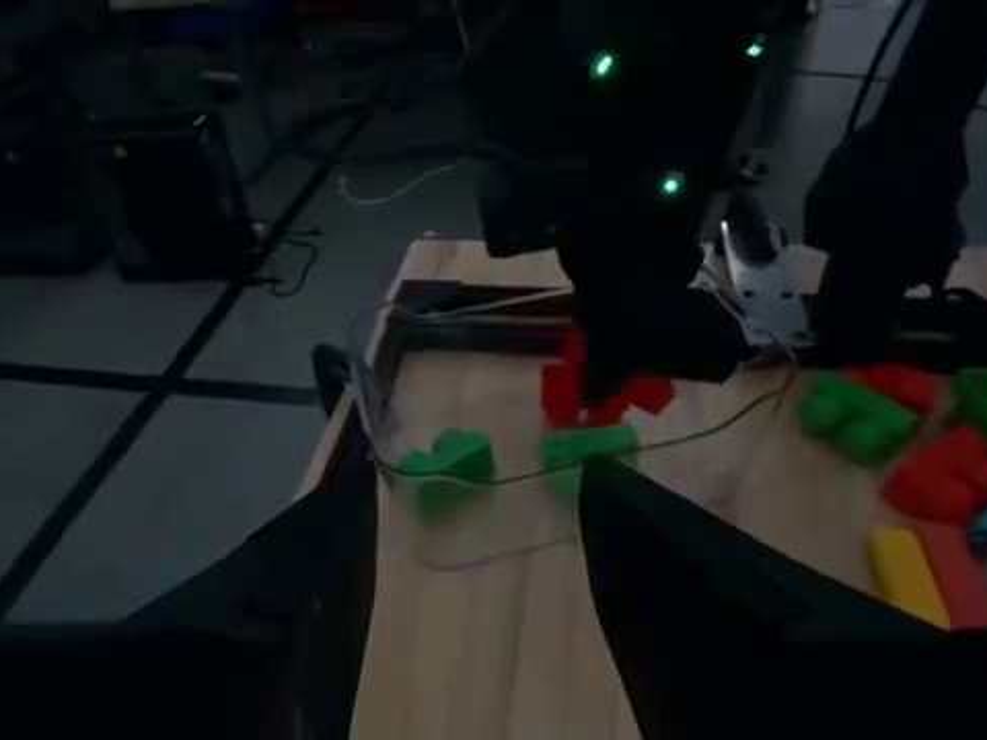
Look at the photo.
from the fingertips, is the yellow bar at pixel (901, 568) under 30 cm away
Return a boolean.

false

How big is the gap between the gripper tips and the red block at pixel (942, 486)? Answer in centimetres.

42.2 cm

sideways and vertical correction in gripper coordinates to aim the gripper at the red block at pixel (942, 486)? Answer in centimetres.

30.1 cm to the right, 14.4 cm down

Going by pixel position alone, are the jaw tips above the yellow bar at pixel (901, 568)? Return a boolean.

true

